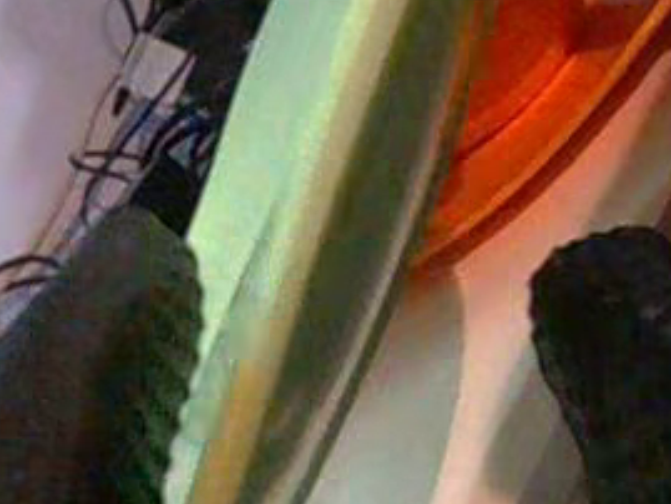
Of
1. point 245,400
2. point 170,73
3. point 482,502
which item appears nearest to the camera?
point 245,400

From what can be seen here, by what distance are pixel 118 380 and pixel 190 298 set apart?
0.021m

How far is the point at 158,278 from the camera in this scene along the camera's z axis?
0.278ft

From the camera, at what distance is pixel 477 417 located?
27.8cm

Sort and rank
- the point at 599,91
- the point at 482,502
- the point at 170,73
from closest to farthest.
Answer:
the point at 482,502
the point at 599,91
the point at 170,73

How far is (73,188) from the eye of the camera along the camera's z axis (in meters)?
0.858

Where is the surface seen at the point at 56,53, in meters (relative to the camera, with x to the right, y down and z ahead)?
(-0.248, -0.177, 0.865)

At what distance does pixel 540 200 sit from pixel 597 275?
25.3 cm

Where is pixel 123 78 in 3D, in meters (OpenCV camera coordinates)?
(-0.167, -0.138, 0.774)

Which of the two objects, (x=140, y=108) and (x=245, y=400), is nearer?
(x=245, y=400)

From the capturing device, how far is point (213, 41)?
29.11 inches

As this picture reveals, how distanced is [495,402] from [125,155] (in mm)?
623

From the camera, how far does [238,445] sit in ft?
0.237

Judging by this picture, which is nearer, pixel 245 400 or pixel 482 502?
pixel 245 400

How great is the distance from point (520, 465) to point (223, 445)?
0.188 m

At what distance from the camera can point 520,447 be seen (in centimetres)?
25.3

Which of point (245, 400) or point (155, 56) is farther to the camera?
point (155, 56)

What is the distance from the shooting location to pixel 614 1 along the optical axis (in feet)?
1.218

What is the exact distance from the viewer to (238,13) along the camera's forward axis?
720 millimetres

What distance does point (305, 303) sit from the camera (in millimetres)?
72

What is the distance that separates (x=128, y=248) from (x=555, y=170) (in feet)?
0.910

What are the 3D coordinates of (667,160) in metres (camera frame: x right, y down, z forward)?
(0.098, -0.027, 0.293)
